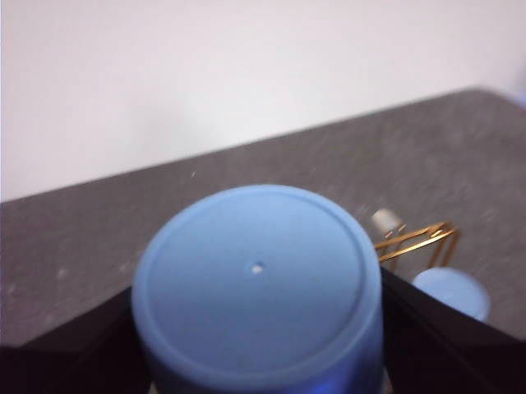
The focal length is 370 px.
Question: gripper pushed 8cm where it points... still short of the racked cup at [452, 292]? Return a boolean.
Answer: True

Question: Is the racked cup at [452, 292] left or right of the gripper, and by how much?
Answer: About 6.0in right.

